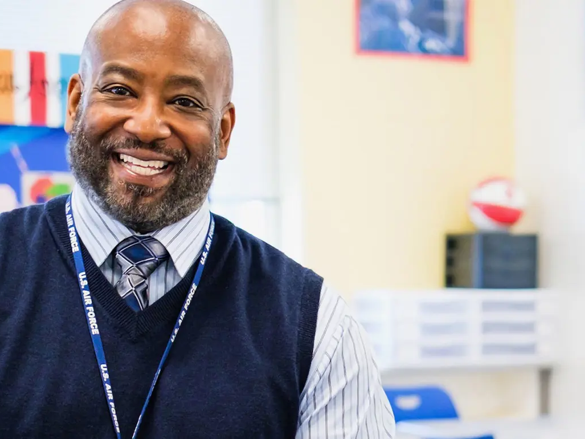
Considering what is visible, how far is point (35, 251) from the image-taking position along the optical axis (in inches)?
52.8

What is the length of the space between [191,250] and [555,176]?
3.16 meters

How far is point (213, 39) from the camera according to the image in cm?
135

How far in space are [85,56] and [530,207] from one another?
333 cm

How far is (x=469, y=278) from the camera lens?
4.27m

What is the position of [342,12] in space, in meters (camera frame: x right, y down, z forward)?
(0.20, -0.84, 4.24)

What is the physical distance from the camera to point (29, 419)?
1.22 metres

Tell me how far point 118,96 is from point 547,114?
3301 millimetres

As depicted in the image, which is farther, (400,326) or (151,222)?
(400,326)

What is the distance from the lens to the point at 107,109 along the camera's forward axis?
4.30 feet

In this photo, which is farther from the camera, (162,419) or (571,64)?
(571,64)

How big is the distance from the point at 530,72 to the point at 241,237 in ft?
10.5

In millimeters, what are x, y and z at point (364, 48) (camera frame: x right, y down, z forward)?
(294, -697, 4264)

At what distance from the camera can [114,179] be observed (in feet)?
4.37

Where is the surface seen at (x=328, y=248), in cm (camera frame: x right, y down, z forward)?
(15, 12, 419)

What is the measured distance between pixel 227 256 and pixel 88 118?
0.88 feet

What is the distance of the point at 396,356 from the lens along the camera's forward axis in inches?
161

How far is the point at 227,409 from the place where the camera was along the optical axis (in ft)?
4.25

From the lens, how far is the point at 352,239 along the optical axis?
4236 millimetres

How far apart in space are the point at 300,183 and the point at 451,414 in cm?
113

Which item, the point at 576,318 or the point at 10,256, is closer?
the point at 10,256
